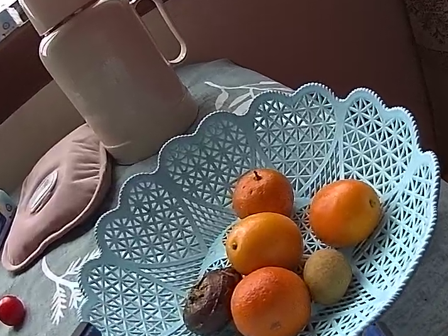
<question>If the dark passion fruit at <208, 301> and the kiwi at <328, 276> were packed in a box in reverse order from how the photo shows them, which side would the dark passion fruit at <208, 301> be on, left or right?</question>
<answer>right</answer>
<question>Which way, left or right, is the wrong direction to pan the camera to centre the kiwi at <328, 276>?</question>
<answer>left</answer>
